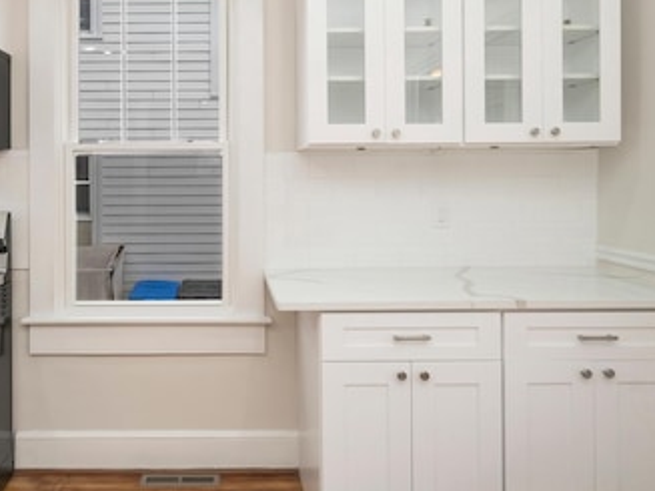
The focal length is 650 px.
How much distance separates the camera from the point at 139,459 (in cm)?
287

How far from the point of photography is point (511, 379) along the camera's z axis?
7.78 feet

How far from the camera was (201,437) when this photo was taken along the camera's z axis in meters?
2.92

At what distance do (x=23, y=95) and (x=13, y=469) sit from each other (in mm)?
1654

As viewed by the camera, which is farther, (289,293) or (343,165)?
(343,165)

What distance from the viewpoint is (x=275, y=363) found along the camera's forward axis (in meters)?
2.96

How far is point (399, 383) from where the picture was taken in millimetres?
2298

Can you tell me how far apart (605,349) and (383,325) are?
0.75 metres

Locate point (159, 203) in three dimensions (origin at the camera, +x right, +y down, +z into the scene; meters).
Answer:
(-0.77, -0.19, 2.89)

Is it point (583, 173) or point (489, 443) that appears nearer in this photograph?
point (489, 443)

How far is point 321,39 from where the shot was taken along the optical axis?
2499 millimetres

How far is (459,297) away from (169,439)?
56.8 inches

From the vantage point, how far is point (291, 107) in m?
2.84

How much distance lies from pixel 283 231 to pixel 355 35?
896mm

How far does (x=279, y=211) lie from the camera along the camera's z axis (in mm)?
2880

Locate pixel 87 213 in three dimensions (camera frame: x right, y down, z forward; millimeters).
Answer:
(-1107, -144, 2848)

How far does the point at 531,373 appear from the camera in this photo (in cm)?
238

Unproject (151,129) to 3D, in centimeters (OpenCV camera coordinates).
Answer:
(-80, -53, 282)

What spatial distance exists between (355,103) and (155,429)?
167cm

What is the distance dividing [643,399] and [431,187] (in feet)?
3.60

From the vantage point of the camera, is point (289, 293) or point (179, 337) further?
point (179, 337)
